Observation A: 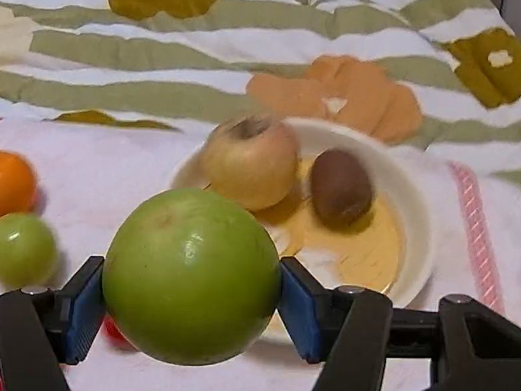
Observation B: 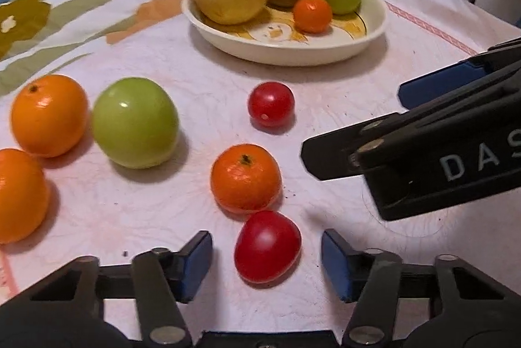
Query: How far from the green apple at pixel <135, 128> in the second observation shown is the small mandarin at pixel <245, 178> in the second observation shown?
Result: Roughly 6.5 cm.
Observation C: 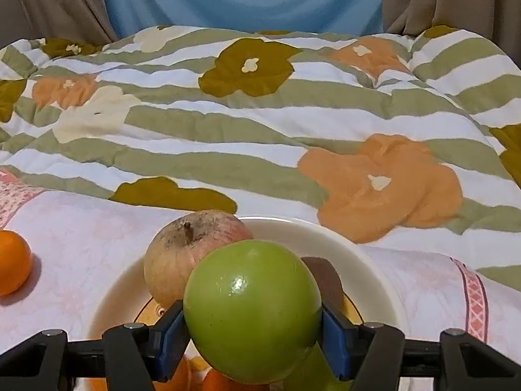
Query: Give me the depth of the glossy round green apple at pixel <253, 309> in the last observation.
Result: Somewhere near 10.9 cm.
